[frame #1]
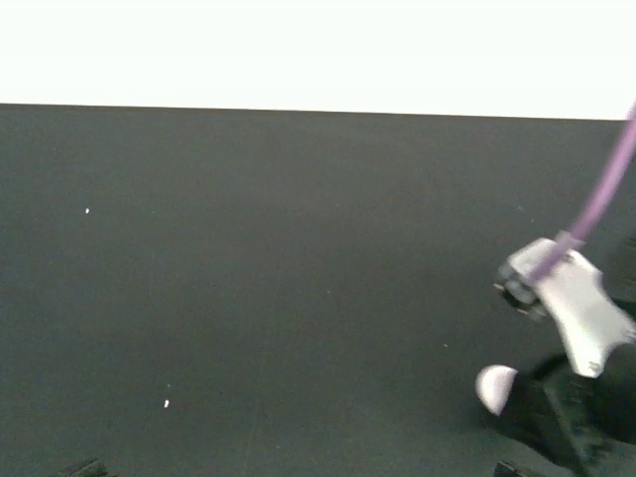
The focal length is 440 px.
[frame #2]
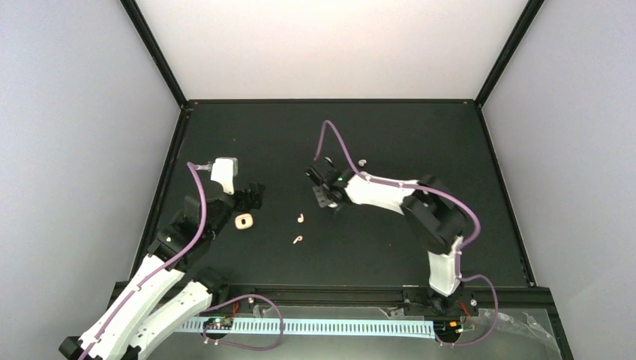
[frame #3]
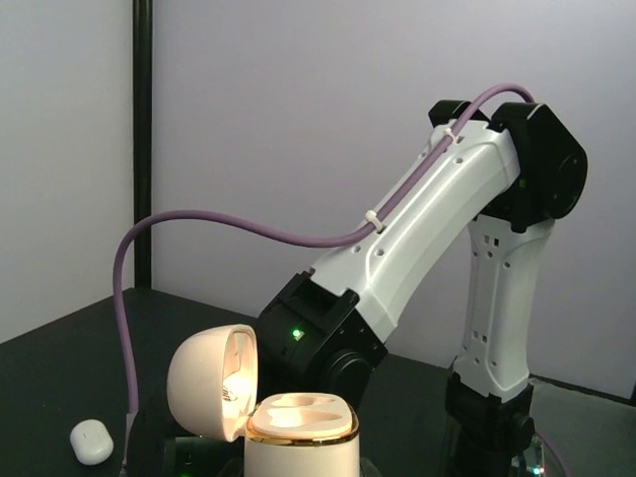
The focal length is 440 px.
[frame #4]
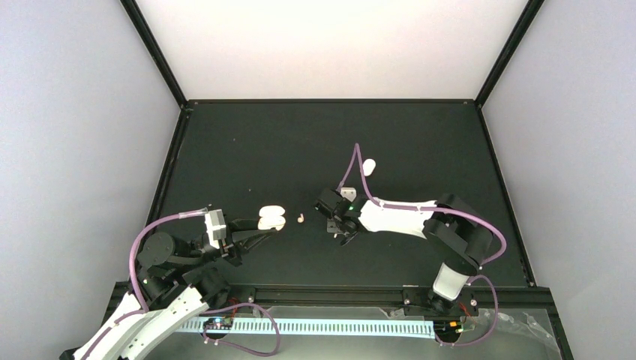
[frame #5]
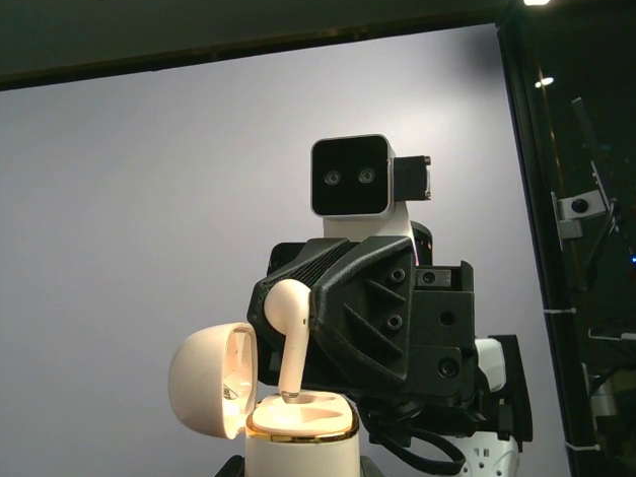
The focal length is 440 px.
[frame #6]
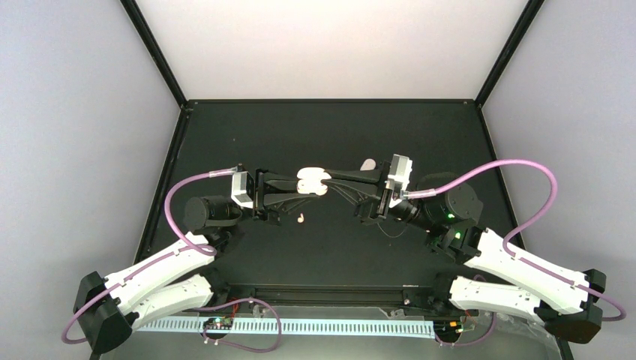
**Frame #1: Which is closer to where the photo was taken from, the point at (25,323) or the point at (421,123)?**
point at (25,323)

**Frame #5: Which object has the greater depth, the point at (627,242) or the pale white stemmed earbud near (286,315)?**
point at (627,242)

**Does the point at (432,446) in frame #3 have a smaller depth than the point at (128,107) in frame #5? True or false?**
True

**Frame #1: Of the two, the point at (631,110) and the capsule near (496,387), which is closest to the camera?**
capsule near (496,387)

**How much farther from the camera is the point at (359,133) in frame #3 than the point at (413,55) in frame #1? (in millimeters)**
189

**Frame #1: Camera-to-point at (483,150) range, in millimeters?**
634

